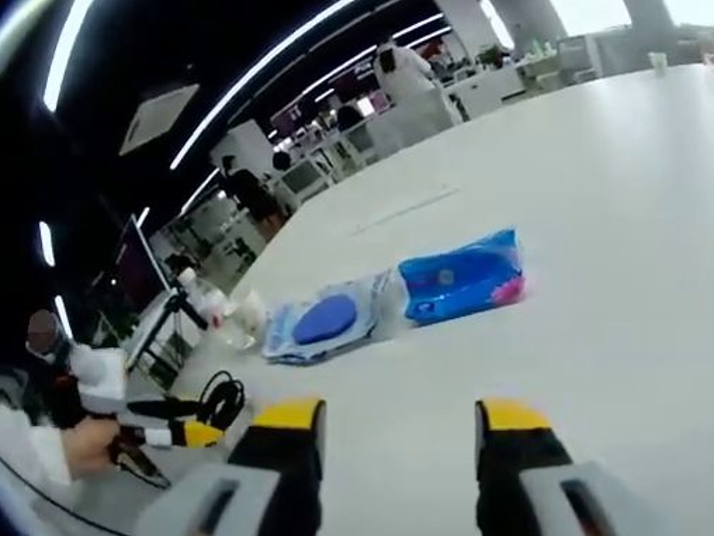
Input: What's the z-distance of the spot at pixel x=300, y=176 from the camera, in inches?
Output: The depth is 119.4 inches.
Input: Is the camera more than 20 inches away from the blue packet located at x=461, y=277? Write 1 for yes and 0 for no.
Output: 0
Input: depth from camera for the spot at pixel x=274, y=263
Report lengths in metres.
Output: About 0.829 metres from the camera.
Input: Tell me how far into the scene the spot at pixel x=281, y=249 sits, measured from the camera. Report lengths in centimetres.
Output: The spot at pixel x=281, y=249 sits about 90.4 centimetres away.
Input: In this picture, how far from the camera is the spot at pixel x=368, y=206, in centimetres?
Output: Maybe 73.0 centimetres.
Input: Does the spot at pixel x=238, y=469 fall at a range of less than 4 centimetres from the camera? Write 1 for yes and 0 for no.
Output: 0
